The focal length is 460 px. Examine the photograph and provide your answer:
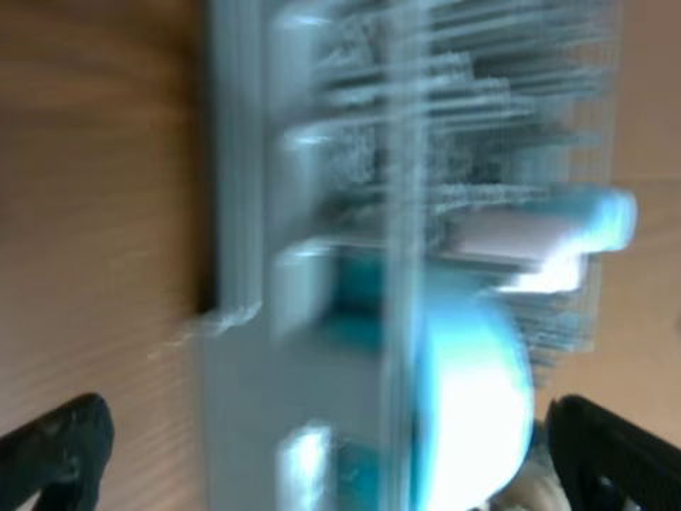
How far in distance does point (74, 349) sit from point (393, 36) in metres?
0.150

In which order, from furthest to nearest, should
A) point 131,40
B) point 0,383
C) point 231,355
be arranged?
point 231,355, point 131,40, point 0,383

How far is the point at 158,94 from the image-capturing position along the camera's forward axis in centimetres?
17.6

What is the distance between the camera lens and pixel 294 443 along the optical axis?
0.594 ft

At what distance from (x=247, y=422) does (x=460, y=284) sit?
0.104m

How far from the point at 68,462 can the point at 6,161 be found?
10.3 centimetres

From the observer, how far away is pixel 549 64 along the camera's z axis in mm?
503

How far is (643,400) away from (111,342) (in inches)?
30.86

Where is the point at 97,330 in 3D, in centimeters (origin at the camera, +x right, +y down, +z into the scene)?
(-8.9, 2.7, 16.5)

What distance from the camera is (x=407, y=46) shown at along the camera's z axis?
14.0cm

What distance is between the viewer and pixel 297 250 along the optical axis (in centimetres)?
16.8

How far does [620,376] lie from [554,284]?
46.9 centimetres

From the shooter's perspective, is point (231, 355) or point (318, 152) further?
point (231, 355)

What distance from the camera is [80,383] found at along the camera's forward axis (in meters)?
0.162

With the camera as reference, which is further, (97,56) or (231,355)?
(231,355)

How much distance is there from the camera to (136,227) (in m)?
0.174

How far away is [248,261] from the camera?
0.180 m

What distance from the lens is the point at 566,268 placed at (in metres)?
0.363

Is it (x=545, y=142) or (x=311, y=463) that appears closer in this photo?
(x=311, y=463)

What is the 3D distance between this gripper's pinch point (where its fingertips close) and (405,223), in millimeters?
72

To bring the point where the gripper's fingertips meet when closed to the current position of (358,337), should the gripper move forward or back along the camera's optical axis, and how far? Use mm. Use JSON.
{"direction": "forward", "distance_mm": 68}

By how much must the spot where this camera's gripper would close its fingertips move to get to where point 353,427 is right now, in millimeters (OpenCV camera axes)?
(7, 28, 70)

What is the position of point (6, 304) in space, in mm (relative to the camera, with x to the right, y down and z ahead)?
(-104, 15, 140)

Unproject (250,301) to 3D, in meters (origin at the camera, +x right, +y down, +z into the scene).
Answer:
(-0.036, 0.018, 0.182)

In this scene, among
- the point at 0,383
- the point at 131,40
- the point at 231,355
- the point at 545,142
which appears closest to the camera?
the point at 0,383

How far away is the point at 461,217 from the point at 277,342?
25.6cm

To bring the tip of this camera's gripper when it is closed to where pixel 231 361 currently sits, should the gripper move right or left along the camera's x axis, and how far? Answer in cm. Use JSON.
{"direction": "left", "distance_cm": 4.3}
